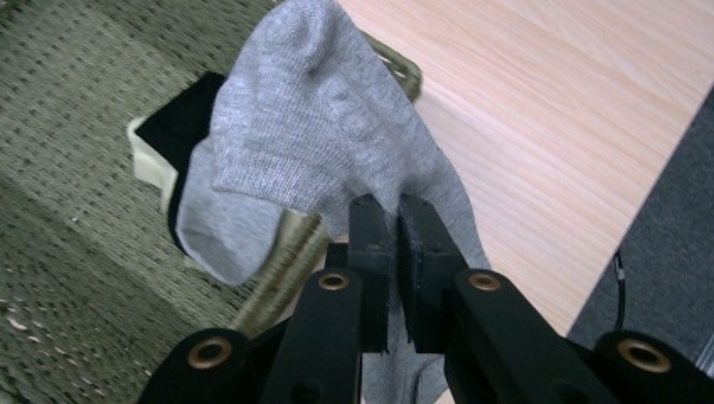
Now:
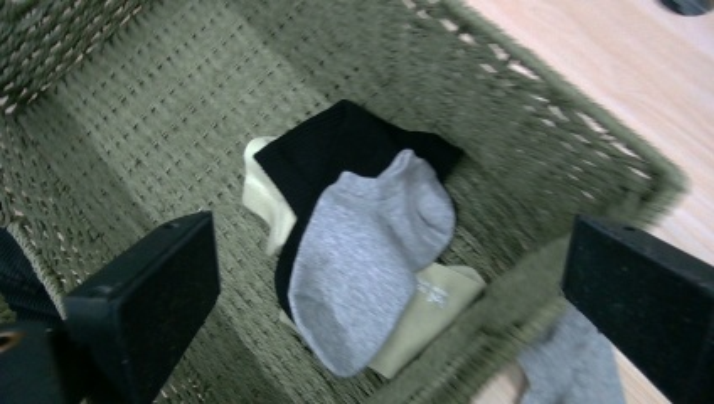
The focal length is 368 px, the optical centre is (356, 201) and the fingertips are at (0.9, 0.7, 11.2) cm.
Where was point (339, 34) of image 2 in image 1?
[197, 18]
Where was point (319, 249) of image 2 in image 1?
[201, 194]
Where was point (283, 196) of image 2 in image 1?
[166, 159]
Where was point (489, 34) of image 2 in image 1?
out of view
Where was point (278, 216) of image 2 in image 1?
[166, 177]
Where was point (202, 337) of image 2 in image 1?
[120, 300]
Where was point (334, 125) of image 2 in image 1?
[202, 94]
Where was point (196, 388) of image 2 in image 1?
[122, 344]
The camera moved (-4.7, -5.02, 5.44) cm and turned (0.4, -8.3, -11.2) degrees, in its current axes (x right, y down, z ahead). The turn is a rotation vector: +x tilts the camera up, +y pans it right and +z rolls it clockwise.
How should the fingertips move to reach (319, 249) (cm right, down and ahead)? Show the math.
In image 1: (201, 194)
Lens distortion: small
Corrected for the turn = (201, 194) rotated by (-0.4, 8.3, 11.2) degrees = (264, 173)
Parallax in y = 173 - 249 = -76 px
Pixels from centre = 173 - 201 = -28 px
Depth = (focal length · move down - pixels from centre · move ahead) / parallax = (368 · (-5.02) - (-28) · 5.44) / (-76) = (-1847.36 - (-152.32)) / (-76) = -1695.04 / (-76) = 22.3 cm
Right of the camera = (x - centre x) · depth / focal length = (319 - 356) · 22.3 / 368 = -2.2 cm
Down from the camera = (y - centre y) · depth / focal length = (249 - 201) · 22.3 / 368 = 2.9 cm
Offset = (right, down, depth) - fingertips = (-2.2, 2.9, 22.3) - (0.9, 0.7, 11.2) = (-3.1, 2.2, 11.1) cm
If I closed now, would that point be between the fingertips? no
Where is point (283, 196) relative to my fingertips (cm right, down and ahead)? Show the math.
In image 1: (166, 159)
Lens distortion: small
Corrected for the turn = (166, 159) rotated by (-0.4, 8.3, 11.2) degrees = (240, 135)
Parallax in y = 135 - 196 = -61 px
Pixels from centre = 135 - 201 = -66 px
Depth = (focal length · move down - pixels from centre · move ahead) / parallax = (368 · (-5.02) - (-66) · 5.44) / (-61) = (-1847.36 - (-359.04)) / (-61) = -1488.32 / (-61) = 24.4 cm
Right of the camera = (x - centre x) · depth / focal length = (283 - 356) · 24.4 / 368 = -4.8 cm
Down from the camera = (y - centre y) · depth / focal length = (196 - 201) · 24.4 / 368 = -0.3 cm
Offset = (right, down, depth) - fingertips = (-4.8, -0.3, 24.4) - (0.9, 0.7, 11.2) = (-5.7, -1.0, 13.2) cm
If I closed now, would that point be between the fingertips? no
